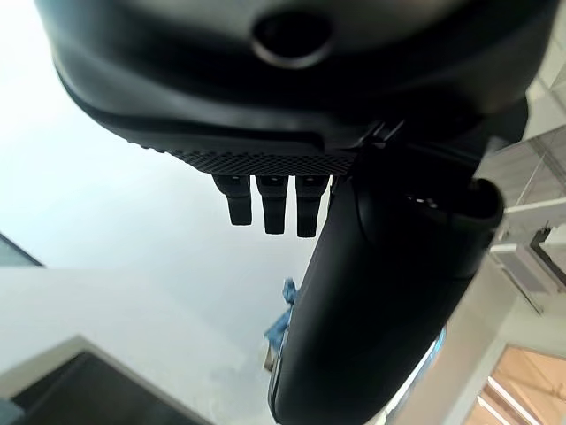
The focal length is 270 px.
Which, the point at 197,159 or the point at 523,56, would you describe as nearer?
the point at 523,56

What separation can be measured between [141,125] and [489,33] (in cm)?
6.6

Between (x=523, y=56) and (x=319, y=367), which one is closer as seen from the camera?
(x=523, y=56)

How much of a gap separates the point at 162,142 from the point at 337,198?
0.152 ft

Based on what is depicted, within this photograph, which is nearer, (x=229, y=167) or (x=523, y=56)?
(x=523, y=56)

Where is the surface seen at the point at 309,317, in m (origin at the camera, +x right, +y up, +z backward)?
(0.004, -0.030, -0.086)

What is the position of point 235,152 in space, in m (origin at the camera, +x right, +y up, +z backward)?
(-0.016, 0.019, -0.071)

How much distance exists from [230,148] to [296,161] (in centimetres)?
1.9

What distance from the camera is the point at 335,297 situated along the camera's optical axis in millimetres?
77

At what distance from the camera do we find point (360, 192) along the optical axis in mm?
66

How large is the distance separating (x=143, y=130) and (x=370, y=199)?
5.4 centimetres

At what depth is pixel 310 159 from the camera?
75 mm

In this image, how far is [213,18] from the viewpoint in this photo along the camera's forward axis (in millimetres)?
41

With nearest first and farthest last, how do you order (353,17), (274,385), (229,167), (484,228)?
(353,17) → (484,228) → (229,167) → (274,385)

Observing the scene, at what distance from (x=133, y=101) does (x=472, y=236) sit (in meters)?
0.08

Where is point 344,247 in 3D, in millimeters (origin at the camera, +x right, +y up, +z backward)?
(13, -6, -72)

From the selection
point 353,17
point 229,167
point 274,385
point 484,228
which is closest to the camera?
point 353,17

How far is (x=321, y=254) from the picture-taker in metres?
0.08

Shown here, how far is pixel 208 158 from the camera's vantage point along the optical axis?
2.99 inches

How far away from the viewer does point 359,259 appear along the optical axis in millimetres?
70

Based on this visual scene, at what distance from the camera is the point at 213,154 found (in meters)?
0.07

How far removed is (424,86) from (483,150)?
0.083 feet

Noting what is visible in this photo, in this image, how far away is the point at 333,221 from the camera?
75 millimetres
